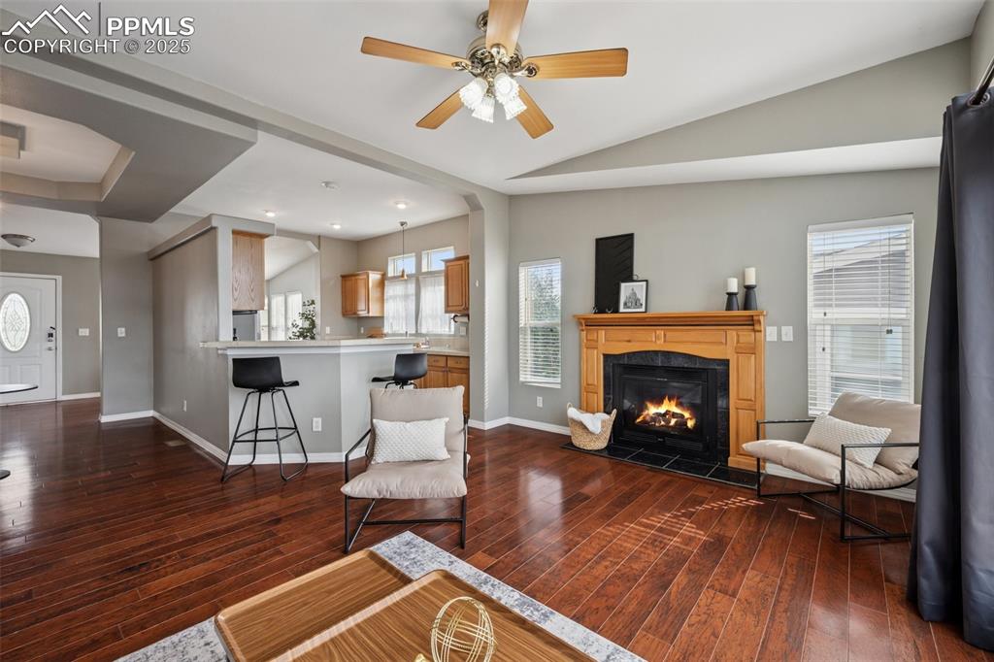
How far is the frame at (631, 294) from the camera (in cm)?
405.4
